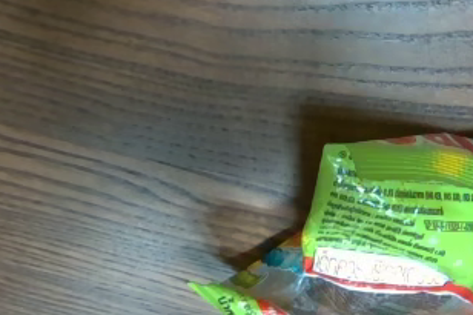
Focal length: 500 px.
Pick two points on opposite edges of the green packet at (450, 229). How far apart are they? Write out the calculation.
True size: about 5.7 cm
Edge pixels: (440, 290), (466, 138)
Size in the image = sqrt((466 - 440)^2 + (290 - 138)^2) = 154 px
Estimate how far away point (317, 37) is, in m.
0.191
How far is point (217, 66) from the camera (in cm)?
19.8
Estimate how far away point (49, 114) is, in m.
0.212
